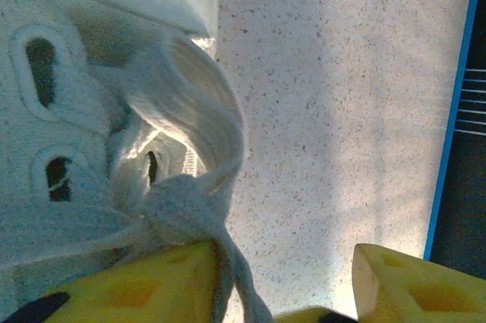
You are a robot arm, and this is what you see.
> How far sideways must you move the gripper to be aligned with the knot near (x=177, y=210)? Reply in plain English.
The off-center distance of the knot near (x=177, y=210) from the gripper centerline is 2.6 cm left.
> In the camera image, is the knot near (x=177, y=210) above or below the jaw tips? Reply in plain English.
The knot near (x=177, y=210) appears above the jaw tips in the camera image.
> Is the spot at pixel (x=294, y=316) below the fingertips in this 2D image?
Yes.
